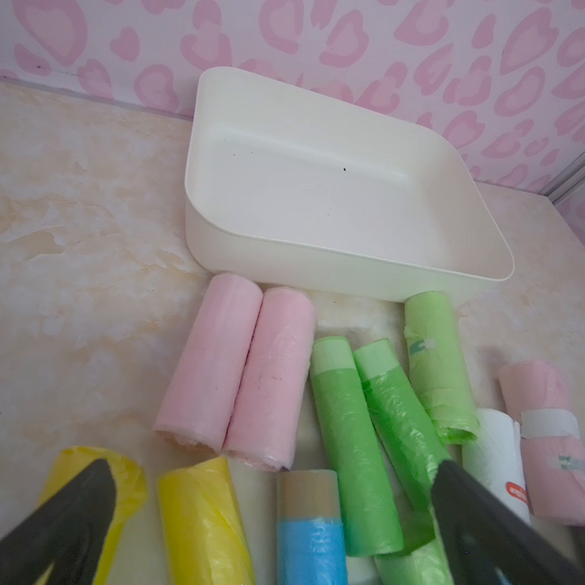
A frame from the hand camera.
> How far forward of the tool tip is the white roll located at 492,459, along the tool axis?
Close to 118 millimetres.
> How far sideways must you move the gripper to be aligned with the white roll located at 492,459?
Just about 180 millimetres to the right.
> In this picture, how far from the camera is the green roll located at 368,508?
221 millimetres from the camera.
> Is the green roll located at 368,508 higher or lower than the gripper's aim point in the wrist camera, and by what distance?
134 millimetres down in the tool frame.
> Left or right of the gripper: the shallow cream-white plastic storage box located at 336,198?
right
> What is the depth gap between the gripper fingertips and the shallow cream-white plastic storage box, along the approach direction only?
Something like 389 millimetres.
> Must the jaws be moved left so they line up with the green roll located at 368,508?
no
